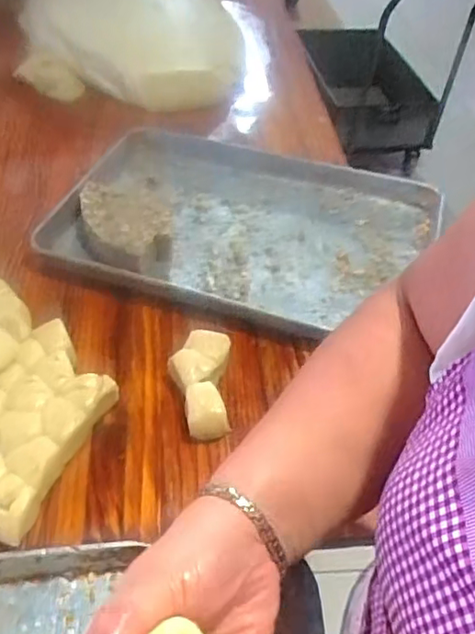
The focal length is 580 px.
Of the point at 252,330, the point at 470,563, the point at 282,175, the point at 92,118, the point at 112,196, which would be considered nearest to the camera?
the point at 470,563

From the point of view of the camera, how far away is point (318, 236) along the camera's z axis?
98.8cm

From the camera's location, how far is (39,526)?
0.635m

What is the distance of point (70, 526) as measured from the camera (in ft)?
2.078

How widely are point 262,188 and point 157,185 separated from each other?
19.6cm

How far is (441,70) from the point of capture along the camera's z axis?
232.6 centimetres

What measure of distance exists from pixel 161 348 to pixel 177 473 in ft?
0.605

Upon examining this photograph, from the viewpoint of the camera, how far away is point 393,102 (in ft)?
7.264

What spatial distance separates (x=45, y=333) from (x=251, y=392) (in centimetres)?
28.4

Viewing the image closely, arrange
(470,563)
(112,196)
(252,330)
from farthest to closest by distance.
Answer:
(112,196), (252,330), (470,563)

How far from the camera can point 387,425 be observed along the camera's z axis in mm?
358

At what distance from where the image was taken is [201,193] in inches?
42.54

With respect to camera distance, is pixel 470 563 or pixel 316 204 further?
pixel 316 204

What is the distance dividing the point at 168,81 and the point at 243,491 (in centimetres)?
132.4

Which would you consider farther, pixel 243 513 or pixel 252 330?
pixel 252 330

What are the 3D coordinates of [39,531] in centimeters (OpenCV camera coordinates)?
(-21.3, 23.1, 63.0)

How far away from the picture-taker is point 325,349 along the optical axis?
1.305 feet

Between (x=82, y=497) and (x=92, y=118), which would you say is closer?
(x=82, y=497)

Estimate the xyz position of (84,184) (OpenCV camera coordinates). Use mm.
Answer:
(-262, -228, 992)

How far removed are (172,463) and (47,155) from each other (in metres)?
0.779

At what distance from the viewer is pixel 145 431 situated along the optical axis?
718mm

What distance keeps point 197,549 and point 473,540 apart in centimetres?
13.5

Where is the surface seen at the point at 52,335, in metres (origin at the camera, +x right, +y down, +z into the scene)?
(-0.242, 0.025, 0.760)
